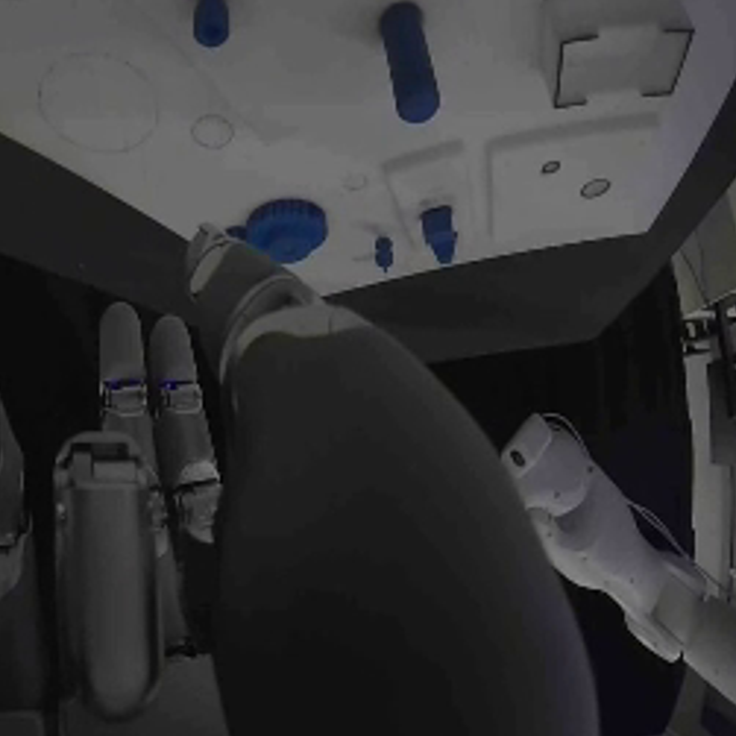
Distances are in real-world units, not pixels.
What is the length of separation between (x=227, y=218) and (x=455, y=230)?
0.180m

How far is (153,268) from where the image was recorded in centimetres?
32.0

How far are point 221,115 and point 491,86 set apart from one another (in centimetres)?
14.1

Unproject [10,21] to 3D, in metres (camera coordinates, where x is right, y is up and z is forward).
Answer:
(-0.132, 0.122, 0.093)

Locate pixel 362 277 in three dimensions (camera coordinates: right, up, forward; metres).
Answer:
(-0.005, 0.074, 0.403)

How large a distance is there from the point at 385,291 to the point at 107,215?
299mm

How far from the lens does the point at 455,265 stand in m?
0.401

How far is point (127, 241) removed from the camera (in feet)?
0.893

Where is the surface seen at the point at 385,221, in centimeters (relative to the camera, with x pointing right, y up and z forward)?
(1.6, 9.2, 30.8)

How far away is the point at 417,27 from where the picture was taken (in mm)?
135

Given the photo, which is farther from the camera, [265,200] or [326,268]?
[326,268]

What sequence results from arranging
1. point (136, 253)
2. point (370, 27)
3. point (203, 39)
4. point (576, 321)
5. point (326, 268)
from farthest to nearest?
point (576, 321), point (326, 268), point (136, 253), point (370, 27), point (203, 39)

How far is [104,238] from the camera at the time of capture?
25.9 centimetres

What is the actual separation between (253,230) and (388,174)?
0.098 m

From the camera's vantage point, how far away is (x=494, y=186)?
26.7cm

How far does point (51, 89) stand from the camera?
0.426 ft

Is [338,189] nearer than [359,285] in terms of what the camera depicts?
Yes

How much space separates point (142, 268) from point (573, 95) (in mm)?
341

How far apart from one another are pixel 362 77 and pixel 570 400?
1.467 metres

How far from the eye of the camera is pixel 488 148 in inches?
9.31

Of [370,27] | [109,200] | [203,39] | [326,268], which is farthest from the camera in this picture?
[326,268]

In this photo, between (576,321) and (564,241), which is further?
(576,321)

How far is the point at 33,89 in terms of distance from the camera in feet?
0.410
